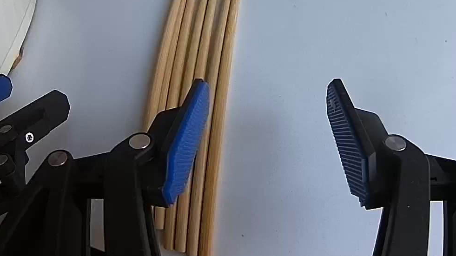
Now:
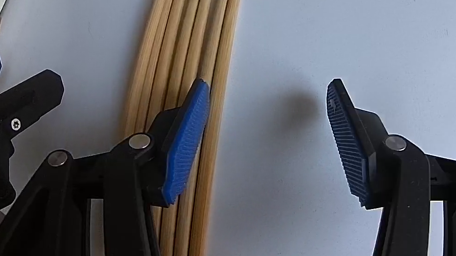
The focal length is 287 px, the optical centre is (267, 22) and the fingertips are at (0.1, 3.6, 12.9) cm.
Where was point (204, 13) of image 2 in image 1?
[206, 40]
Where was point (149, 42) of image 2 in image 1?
[161, 70]
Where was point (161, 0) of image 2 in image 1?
[169, 31]
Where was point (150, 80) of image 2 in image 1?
[164, 102]
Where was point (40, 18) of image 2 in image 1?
[60, 49]
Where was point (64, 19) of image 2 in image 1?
[83, 50]
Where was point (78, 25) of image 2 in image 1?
[96, 56]
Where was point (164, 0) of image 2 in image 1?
[172, 31]
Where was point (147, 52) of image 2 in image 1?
[160, 78]
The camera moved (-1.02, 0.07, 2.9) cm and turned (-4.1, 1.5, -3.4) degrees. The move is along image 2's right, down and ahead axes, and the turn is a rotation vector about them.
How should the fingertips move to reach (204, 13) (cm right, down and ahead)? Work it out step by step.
In image 1: (206, 40)
Lens distortion: small
With the camera's turn undone = (206, 40) rotated by (4.1, -1.5, 3.4) degrees = (198, 16)
Shift in x = 198 − 204 = -6 px, too small to triangulate
Estimated depth ≈ 16.2 cm
Right of the camera = (x − centre x) × depth / focal length = (204 − 267) × 16.2 / 287 = -3.6 cm
Down from the camera = (y − centre y) × depth / focal length = (13 − 22) × 16.2 / 287 = -0.5 cm
From the fingertips = (right, down, depth) − fingertips = (-3.6, -0.5, 16.2) − (0.1, 3.6, 12.9) = (-3.7, -4.1, 3.3) cm
Is that point where the fingertips would close? no
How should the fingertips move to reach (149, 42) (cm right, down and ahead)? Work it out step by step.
In image 1: (161, 70)
Lens distortion: small
With the camera's turn undone = (161, 70) rotated by (4.1, -1.5, 3.4) degrees = (151, 43)
Shift in x = 151 − 149 = 2 px, too small to triangulate
Estimated depth ≈ 14.9 cm
Right of the camera ≈ -6.6 cm
Down from the camera ≈ 1.1 cm
From the fingertips = (right, down, depth) − fingertips = (-6.6, 1.1, 14.9) − (0.1, 3.6, 12.9) = (-6.7, -2.5, 2.0) cm
Is that point where the fingertips would close? no
